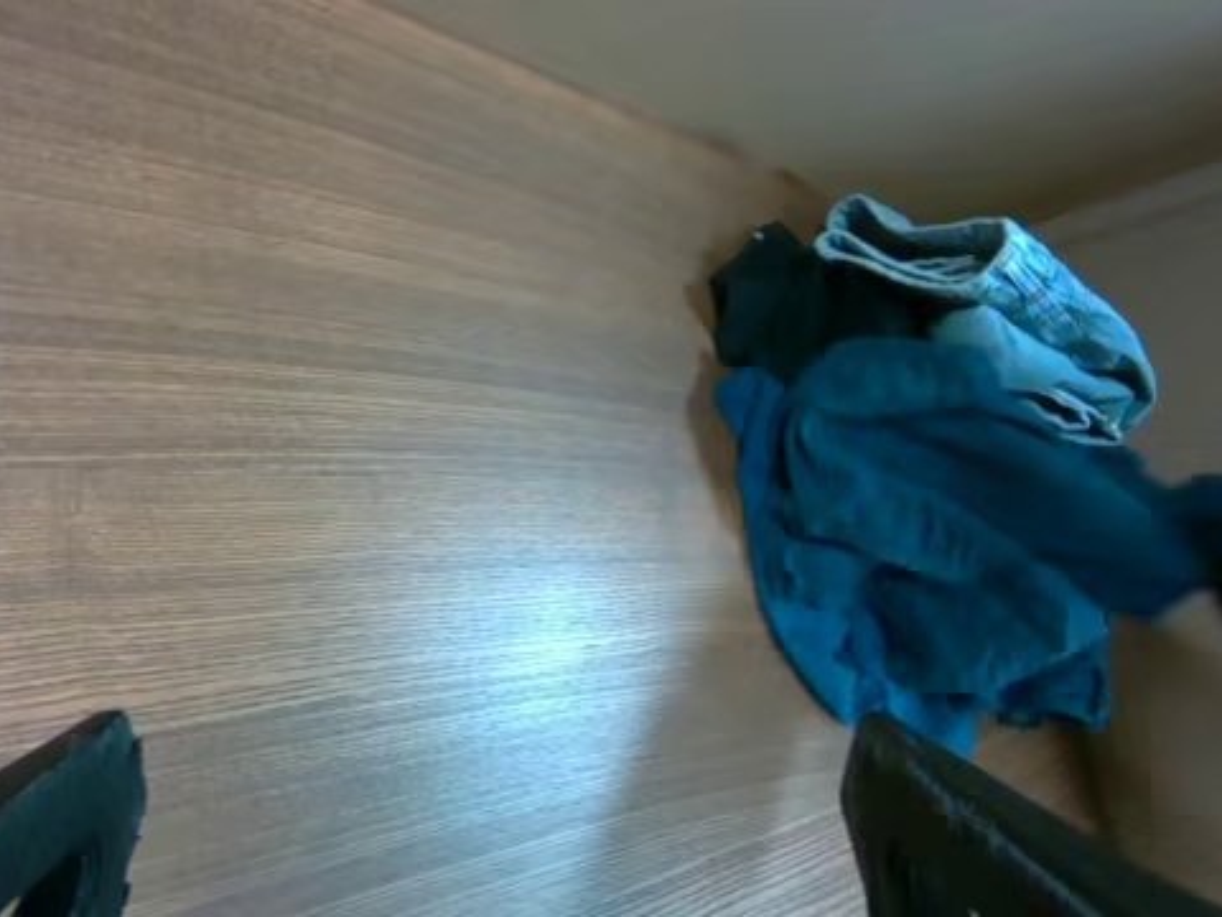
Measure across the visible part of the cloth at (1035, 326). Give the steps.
Physical size ≈ 26.7 cm
Opposite edges: (860, 196), (1149, 410)
Size in the image = √((1149 − 860)² + (410 − 196)²) = 360 px
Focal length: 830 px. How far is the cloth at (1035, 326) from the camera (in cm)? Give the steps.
Distance = focal length × physical size ÷ size in the image = 830 × 26.7 ÷ 360 = 61.6 cm
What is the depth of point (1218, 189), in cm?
74.0
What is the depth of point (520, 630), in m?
0.425
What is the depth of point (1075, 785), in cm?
75.1
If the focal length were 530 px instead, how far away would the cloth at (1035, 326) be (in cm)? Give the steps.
Distance = focal length × physical size ÷ size in the image = 530 × 26.7 ÷ 360 = 39.3 cm
